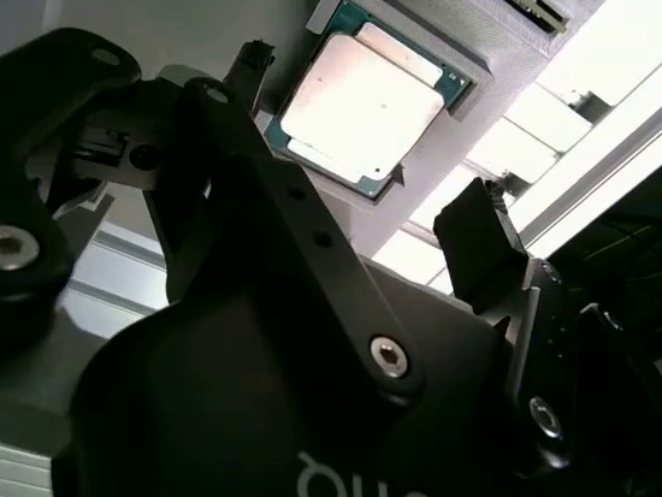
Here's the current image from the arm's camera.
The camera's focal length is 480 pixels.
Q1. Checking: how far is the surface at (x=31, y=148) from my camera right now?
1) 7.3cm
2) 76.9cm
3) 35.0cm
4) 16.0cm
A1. 1) 7.3cm

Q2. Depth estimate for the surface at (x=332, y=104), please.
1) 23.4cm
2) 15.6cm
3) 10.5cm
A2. 2) 15.6cm

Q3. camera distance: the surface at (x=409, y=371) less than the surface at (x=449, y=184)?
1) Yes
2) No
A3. 1) Yes

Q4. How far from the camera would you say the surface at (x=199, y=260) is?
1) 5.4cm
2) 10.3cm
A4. 2) 10.3cm

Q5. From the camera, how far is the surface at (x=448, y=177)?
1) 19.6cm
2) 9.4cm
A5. 1) 19.6cm

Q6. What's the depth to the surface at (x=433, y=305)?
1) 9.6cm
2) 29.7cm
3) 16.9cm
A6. 1) 9.6cm

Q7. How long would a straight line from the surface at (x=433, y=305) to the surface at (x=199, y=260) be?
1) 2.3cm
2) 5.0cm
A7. 2) 5.0cm

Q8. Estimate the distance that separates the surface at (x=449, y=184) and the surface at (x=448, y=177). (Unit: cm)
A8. 0.4cm

